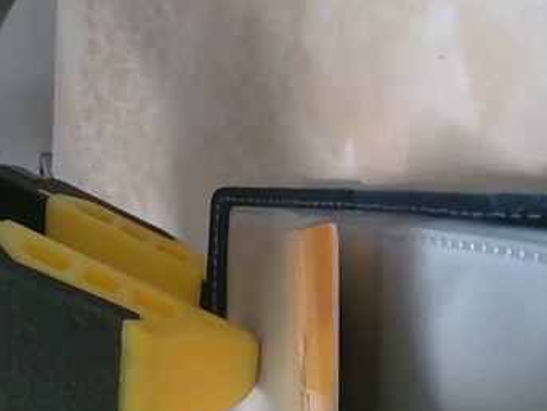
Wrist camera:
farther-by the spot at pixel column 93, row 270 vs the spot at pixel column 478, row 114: 4 centimeters
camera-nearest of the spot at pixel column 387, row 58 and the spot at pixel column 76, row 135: The spot at pixel column 387, row 58
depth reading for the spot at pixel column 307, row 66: 15 centimeters
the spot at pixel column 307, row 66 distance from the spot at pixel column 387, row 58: 3 centimeters
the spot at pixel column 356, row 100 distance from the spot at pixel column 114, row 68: 21 centimeters
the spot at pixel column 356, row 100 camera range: 13 centimeters
